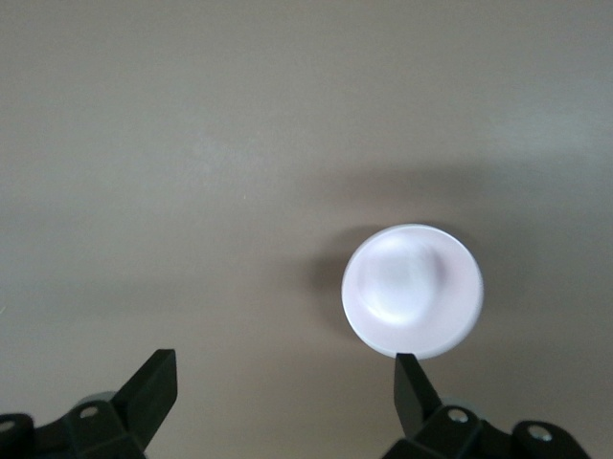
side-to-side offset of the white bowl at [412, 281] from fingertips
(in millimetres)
108 mm to the right
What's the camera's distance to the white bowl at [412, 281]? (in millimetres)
354 mm
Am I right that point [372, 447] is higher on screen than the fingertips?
no
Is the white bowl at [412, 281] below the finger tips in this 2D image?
no
